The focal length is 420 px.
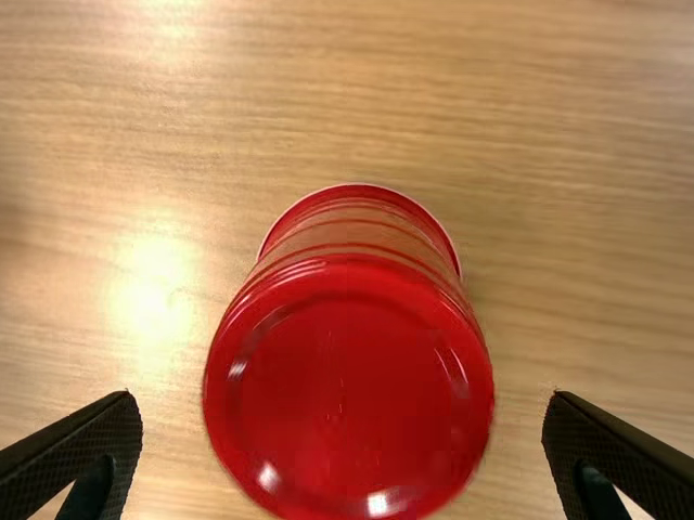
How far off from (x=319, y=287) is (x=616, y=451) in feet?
0.192

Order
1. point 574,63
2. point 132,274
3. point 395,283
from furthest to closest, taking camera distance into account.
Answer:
point 132,274 → point 574,63 → point 395,283

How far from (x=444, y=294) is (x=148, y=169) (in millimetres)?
163

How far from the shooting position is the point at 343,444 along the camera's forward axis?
90 mm

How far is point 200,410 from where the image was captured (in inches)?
8.34

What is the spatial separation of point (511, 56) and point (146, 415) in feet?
0.795

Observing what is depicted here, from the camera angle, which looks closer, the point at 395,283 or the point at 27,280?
the point at 395,283

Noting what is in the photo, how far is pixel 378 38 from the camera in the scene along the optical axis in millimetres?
180

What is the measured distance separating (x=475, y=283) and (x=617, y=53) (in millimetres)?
114

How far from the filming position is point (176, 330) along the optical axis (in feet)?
0.676

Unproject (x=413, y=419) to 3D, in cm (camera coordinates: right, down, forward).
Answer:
(1.6, 3.3, 8.8)

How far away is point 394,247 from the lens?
96 mm

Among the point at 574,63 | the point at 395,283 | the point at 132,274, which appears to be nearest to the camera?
the point at 395,283

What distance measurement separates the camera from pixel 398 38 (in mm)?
180

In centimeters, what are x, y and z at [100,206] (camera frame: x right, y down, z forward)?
(-11.4, -2.6, 19.9)

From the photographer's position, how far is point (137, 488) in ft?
0.723

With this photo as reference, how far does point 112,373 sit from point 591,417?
0.212 metres

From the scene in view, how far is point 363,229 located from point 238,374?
0.046m

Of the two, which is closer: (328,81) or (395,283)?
(395,283)

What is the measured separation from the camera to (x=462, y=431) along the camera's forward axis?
8.9 cm

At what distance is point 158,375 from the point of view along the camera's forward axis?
0.689 feet

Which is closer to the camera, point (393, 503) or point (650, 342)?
point (393, 503)

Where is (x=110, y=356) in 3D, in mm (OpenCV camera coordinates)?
(-116, 48, 210)
